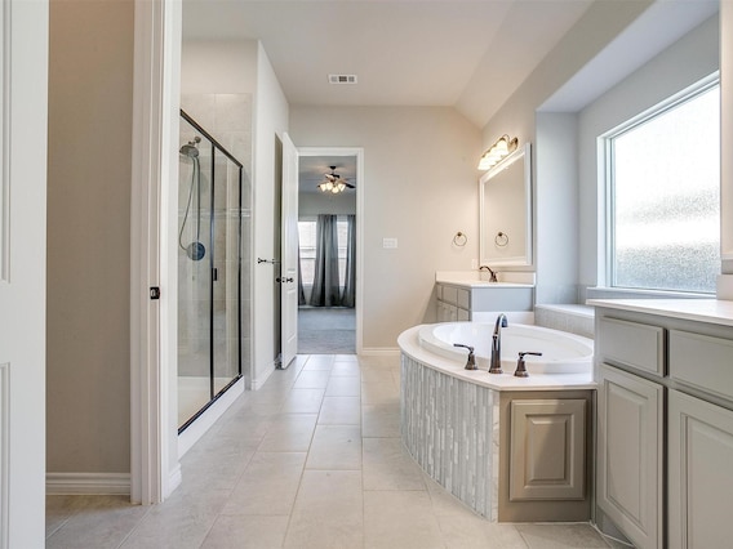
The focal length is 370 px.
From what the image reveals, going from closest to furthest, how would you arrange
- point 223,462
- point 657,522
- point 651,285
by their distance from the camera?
point 657,522, point 223,462, point 651,285

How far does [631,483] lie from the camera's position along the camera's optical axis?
1150 millimetres

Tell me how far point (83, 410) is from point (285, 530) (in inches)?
38.7

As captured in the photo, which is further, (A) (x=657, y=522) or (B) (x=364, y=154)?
(B) (x=364, y=154)

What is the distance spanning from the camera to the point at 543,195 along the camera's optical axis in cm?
289

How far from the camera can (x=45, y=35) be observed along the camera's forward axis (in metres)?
0.71

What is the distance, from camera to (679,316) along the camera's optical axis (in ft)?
3.21

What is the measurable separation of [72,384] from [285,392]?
152 centimetres

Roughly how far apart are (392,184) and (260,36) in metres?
1.85

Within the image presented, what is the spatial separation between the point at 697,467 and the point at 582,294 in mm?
2085

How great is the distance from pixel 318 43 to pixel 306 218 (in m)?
5.80

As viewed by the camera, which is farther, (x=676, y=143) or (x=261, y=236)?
(x=261, y=236)

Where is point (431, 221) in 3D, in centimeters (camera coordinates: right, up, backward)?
(72, 59, -406)

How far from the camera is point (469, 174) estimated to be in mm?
4066

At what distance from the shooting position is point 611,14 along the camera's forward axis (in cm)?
198

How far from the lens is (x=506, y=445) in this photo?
53.7 inches

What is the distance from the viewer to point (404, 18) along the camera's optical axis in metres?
2.65

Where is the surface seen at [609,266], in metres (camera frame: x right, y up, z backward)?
(1.75, 0.06, -2.62)

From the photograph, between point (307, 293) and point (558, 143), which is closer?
point (558, 143)

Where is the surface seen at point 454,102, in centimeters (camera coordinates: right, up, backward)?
(95, 185, -394)

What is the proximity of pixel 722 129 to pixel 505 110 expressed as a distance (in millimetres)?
2290

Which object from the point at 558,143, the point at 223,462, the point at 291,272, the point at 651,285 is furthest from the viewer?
the point at 291,272

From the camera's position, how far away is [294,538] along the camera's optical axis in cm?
130
